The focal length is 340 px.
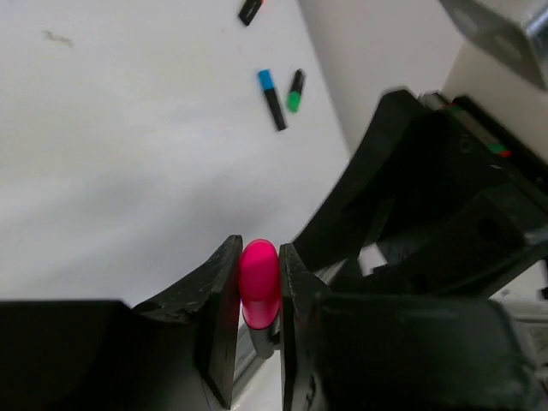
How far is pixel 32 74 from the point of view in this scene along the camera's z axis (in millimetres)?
305

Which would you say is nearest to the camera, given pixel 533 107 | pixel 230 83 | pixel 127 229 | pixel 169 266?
pixel 533 107

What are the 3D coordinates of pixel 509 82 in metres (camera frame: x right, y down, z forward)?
(0.083, -0.045, 0.118)

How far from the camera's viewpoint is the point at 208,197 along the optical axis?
444mm

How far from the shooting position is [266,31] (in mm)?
617

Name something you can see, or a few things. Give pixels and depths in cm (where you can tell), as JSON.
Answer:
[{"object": "green-capped black marker", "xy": [294, 90], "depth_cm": 63.6}, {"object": "pink-capped black highlighter marker", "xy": [259, 282]}, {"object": "blue-capped black marker", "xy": [273, 98], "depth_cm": 57.4}]

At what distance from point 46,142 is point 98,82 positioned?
9.0 centimetres

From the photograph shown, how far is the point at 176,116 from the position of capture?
426 mm

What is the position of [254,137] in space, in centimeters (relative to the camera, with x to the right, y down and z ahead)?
(-3.1, -11.4, 53.9)

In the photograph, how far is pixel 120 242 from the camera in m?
0.34

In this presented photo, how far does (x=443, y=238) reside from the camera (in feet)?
0.39

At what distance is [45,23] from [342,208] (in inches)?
13.81

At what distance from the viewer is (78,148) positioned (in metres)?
0.33

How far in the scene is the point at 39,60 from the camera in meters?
0.31

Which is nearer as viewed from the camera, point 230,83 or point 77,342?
point 77,342

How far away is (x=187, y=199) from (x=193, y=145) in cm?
7.4

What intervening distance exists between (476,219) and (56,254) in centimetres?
32.3
